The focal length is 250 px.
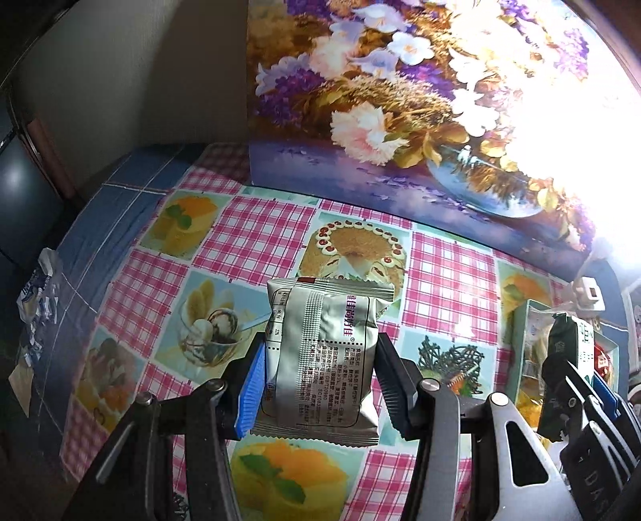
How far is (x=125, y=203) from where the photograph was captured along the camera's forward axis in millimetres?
342

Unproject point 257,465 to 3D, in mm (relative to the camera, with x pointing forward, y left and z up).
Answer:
(170, 57, -174)

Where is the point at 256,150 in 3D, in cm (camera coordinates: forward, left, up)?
(29.1, 8.4, 16.7)

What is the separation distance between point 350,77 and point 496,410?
0.289 metres

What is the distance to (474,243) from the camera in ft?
0.926

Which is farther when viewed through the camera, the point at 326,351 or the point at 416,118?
the point at 416,118

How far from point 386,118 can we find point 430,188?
98 millimetres

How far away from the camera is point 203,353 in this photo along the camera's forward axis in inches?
8.74

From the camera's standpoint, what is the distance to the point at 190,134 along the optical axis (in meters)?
0.403

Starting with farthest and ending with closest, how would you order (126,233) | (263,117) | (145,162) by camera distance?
(145,162)
(126,233)
(263,117)

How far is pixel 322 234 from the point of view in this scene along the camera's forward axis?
287 mm

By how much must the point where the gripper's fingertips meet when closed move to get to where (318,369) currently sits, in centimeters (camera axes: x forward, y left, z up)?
(-2.8, 0.0, -0.7)

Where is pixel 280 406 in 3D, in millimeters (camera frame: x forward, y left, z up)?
(97, 17, -58)

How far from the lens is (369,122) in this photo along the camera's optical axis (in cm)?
22.8

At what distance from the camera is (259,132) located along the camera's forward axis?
271 mm

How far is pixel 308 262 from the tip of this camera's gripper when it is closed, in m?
0.148

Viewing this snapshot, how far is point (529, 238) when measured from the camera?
0.241 metres

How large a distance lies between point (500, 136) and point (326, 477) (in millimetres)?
382

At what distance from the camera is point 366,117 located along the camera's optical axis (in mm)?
225

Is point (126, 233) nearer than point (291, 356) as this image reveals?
No

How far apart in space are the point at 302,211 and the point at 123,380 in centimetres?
31.0

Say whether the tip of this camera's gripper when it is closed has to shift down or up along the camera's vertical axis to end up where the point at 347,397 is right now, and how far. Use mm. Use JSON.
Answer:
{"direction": "down", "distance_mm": 19}

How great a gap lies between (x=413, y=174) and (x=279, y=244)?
0.178 metres

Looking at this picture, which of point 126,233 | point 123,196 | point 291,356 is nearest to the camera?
point 291,356

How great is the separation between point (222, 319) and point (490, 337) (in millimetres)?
295

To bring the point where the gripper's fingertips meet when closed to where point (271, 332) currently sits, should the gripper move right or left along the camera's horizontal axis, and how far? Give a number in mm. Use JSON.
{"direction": "left", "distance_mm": 22}

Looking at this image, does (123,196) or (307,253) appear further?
(123,196)
